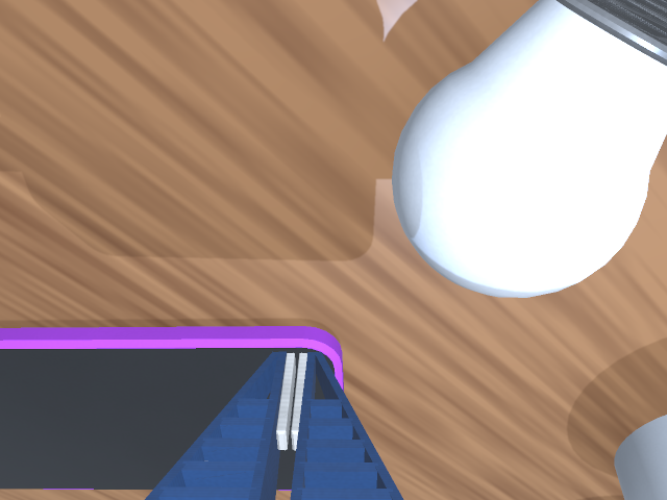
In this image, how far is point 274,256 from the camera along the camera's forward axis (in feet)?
0.462

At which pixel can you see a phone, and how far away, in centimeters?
(79, 400), 16.6 centimeters

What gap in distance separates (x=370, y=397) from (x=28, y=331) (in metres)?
0.104

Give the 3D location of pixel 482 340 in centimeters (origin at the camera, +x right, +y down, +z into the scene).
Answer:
(4.3, 2.6, 15.6)

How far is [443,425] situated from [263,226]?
0.317 feet

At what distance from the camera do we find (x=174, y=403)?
0.542 ft

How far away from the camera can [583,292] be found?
144 mm

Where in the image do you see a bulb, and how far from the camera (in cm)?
(546, 143), 7.7 cm

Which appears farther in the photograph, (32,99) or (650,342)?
(650,342)

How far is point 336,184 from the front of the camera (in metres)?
0.127

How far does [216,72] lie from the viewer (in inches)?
4.44

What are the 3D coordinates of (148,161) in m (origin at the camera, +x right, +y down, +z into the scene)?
(-0.043, -0.021, 0.126)

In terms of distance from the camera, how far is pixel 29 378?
0.161 metres

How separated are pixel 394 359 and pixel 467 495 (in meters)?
0.082

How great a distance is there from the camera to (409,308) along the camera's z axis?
150 millimetres

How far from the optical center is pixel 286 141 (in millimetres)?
121

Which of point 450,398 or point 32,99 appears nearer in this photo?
point 32,99

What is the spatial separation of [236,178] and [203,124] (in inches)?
0.58
